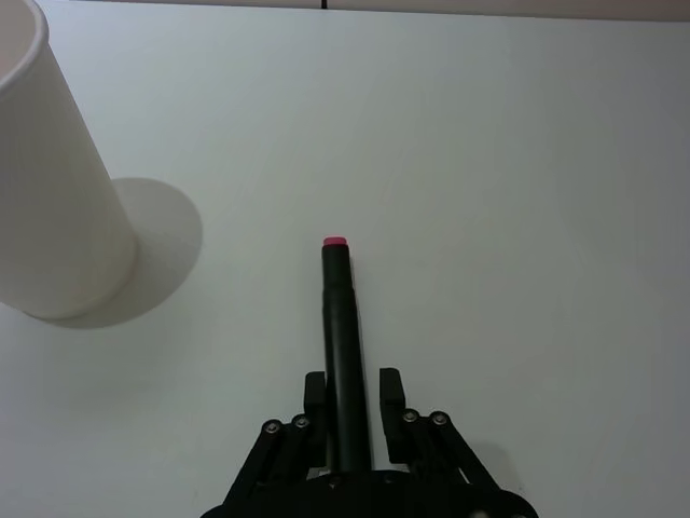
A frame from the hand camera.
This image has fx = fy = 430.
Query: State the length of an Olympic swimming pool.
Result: An Olympic swimming pool is 50 metres long.
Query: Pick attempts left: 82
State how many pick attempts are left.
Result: There are 82 pick attempts left.
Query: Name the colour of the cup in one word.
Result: White
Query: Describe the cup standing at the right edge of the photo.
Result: There is no cup at the right edge; the only cup in view is at the left edge.
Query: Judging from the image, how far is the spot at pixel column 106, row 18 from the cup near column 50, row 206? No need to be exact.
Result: The actual distance between the spot at pixel column 106, row 18 and the cup near column 50, row 206 is close to 26 cm.
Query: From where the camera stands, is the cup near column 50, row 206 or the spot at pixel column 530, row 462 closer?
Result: Comparing how far the cup near column 50, row 206 and the spot at pixel column 530, row 462 are from the camera, the nearer is the cup near column 50, row 206.
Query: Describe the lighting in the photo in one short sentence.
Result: The lighting is soft and a little dim, with a rounded shadow falling beside the cup.
